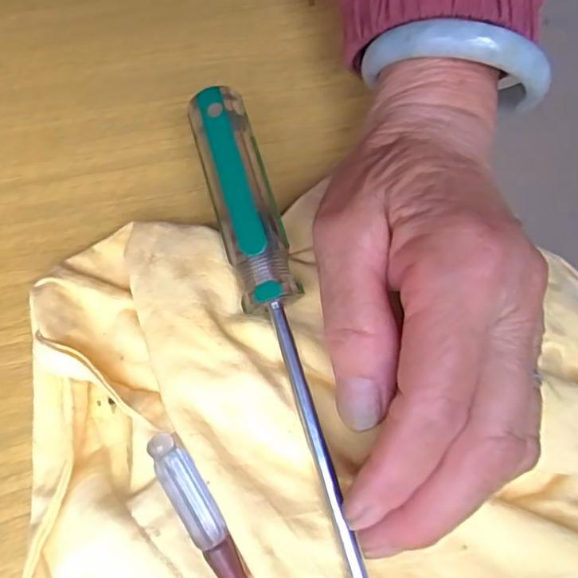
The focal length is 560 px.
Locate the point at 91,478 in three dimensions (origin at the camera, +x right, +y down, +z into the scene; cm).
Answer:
(-6.8, 6.4, 19.0)

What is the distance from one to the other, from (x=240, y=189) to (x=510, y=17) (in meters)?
0.123

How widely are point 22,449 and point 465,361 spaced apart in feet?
0.516

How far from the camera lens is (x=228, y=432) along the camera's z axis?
19.2 centimetres

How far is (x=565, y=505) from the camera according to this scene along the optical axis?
7.86 inches

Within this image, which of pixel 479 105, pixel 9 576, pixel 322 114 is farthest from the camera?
pixel 322 114

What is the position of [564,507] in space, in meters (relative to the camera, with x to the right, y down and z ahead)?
(0.090, 0.072, 0.200)

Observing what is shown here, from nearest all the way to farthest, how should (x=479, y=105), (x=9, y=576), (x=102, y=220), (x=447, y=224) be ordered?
1. (x=447, y=224)
2. (x=9, y=576)
3. (x=479, y=105)
4. (x=102, y=220)

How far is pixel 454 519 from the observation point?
0.541ft

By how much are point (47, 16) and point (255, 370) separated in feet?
0.727

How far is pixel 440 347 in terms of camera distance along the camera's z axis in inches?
6.19

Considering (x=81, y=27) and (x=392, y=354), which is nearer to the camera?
(x=392, y=354)

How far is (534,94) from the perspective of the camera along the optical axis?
0.738 ft

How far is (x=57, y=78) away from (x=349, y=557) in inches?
9.51

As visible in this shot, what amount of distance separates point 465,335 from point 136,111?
18.6 centimetres

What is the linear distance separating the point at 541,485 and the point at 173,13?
10.67 inches

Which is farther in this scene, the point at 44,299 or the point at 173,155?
the point at 173,155

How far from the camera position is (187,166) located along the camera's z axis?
25.3cm

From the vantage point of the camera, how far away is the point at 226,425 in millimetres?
193

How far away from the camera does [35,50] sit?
0.882 ft

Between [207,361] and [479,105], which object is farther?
[479,105]

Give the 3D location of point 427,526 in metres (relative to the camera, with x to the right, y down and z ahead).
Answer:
(0.039, 0.068, 0.168)

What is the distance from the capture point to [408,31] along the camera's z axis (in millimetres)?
212
